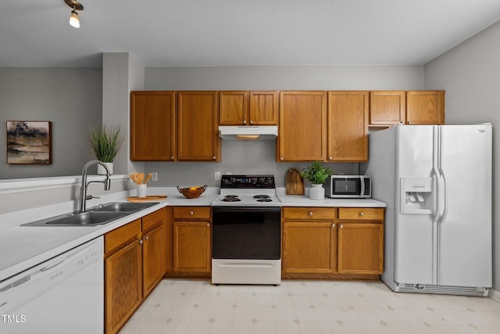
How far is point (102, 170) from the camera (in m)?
2.68
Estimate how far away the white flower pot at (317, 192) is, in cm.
284.8
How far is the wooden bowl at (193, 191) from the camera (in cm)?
292.6
